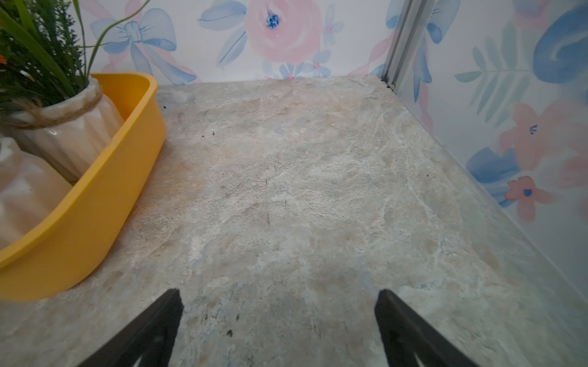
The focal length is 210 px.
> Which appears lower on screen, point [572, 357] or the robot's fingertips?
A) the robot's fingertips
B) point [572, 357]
B
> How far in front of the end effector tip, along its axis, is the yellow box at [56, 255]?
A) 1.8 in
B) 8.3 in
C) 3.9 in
A
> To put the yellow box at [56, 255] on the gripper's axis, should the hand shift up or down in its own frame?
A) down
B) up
A
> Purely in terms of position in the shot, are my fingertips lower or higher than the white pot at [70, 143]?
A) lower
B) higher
A
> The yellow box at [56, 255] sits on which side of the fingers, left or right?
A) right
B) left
B
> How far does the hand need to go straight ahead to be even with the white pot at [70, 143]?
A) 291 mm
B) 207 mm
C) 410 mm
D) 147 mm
D
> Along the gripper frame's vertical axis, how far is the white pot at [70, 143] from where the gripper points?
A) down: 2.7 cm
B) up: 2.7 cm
B
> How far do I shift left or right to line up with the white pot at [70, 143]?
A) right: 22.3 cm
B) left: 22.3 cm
B
